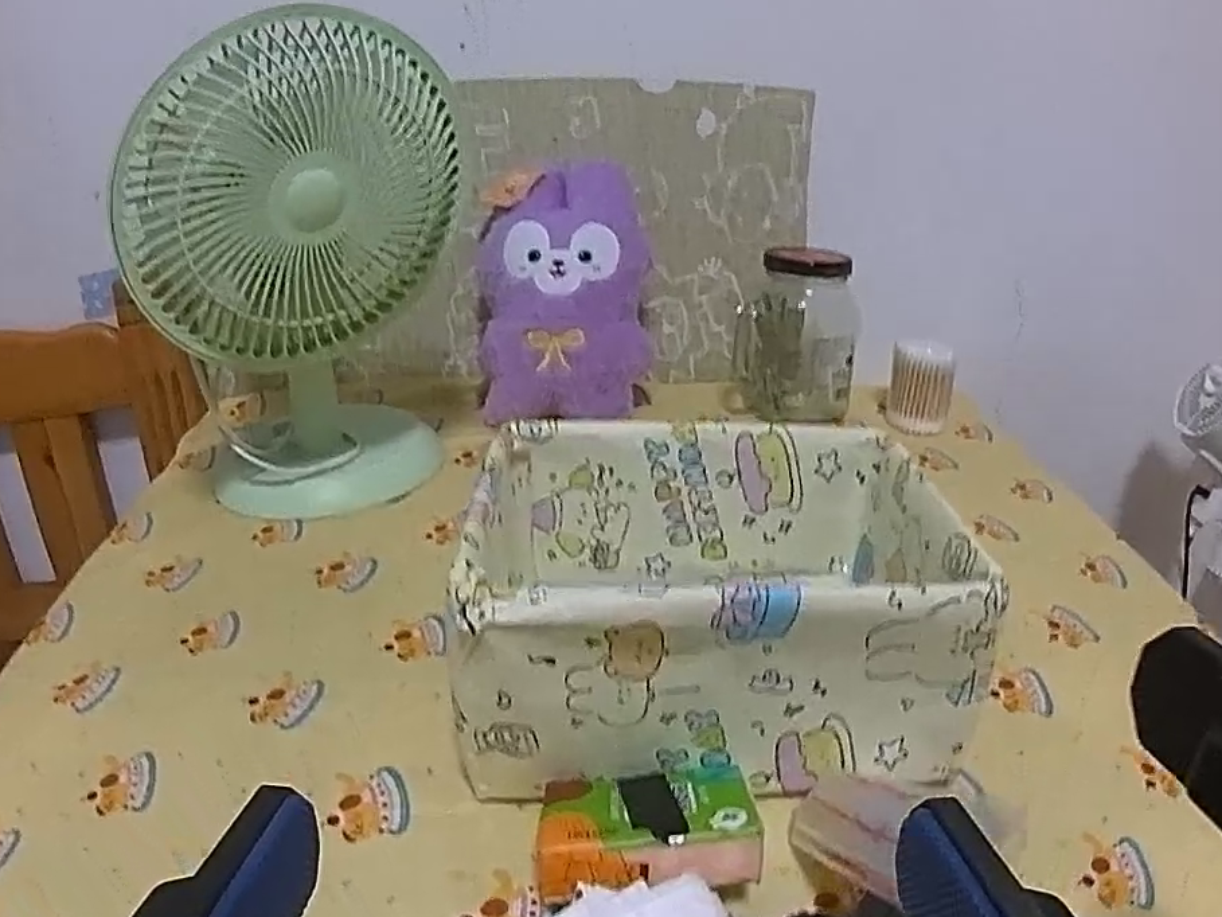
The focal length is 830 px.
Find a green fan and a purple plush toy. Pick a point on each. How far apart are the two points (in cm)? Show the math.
Green fan: pixel (287, 221), depth ≈ 38.8 cm
Purple plush toy: pixel (562, 300), depth ≈ 60.6 cm
Offset in the image plane ≈ 13.8 cm
Depth offset = 60.6 - 38.8 = 21.8 cm
Distance = √(offset in the image plane² + depth offset²) = √(13.8² + 21.8²) = 25.8 cm
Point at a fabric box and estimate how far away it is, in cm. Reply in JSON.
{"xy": [733, 691], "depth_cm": 28.1}
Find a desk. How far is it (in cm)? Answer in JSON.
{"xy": [219, 600], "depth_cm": 43.6}
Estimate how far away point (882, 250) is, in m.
0.698
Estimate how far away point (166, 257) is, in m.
0.374
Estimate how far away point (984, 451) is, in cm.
62.5
